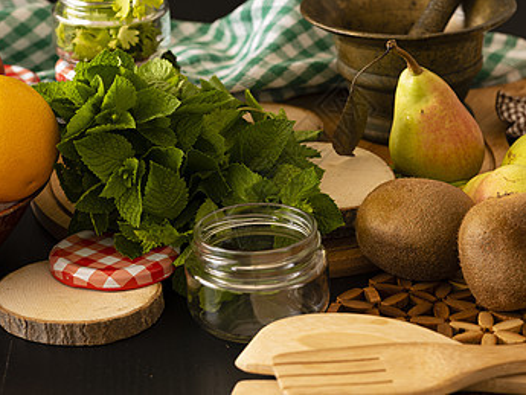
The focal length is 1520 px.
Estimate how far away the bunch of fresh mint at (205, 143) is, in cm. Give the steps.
Endpoints: (55, 170), (323, 170)
Real span ~ 14.3 cm
Span in pixels = 323 - 55 = 268 px
Depth = focal length * real span / span in pixels = 1520 * 14.3 / 268 = 81.1 cm
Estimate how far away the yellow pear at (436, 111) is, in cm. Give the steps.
Endpoints: (403, 49), (403, 176)
Real span ~ 7.5 cm
Span in pixels = 176 - 49 = 127 px
Depth = focal length * real span / span in pixels = 1520 * 7.5 / 127 = 89.8 cm
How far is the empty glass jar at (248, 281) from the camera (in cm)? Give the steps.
Endpoints: (184, 273), (328, 273)
Real span ~ 7.3 cm
Span in pixels = 328 - 184 = 144 px
Depth = focal length * real span / span in pixels = 1520 * 7.3 / 144 = 77.1 cm
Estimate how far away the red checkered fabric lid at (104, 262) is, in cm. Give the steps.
Endpoints: (50, 252), (169, 276)
Real span ~ 6.4 cm
Span in pixels = sqrt((169 - 50)**2 + (276 - 252)**2) = 121 px
Depth = focal length * real span / span in pixels = 1520 * 6.4 / 121 = 80.4 cm
